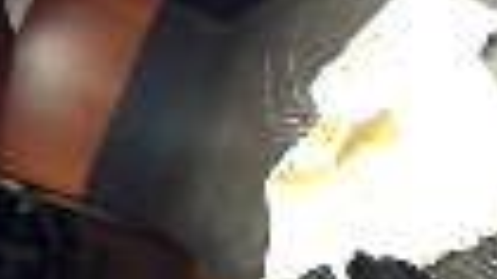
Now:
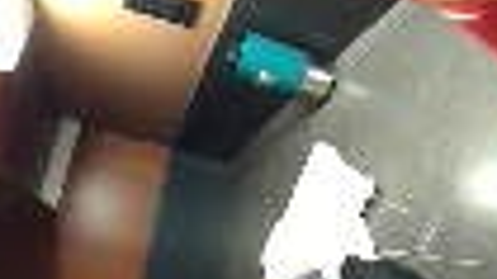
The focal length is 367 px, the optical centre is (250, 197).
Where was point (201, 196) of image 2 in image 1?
[187, 56]
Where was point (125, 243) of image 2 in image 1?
[89, 92]
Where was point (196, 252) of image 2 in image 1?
[172, 117]
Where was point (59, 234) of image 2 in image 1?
[13, 68]
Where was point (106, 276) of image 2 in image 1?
[61, 126]
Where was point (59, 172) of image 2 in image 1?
out of view
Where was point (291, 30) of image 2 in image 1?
out of view
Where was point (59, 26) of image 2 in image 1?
out of view
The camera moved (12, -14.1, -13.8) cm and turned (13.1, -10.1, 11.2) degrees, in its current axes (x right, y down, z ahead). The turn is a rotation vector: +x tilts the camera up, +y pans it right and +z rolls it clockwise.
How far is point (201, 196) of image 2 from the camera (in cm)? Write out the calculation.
In image 1: (187, 56)
Lens distortion: too large to triangulate
Estimated depth ≈ 121.6 cm
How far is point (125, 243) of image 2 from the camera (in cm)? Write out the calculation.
In image 1: (89, 92)
Lens distortion: too large to triangulate
Estimated depth ≈ 113.6 cm
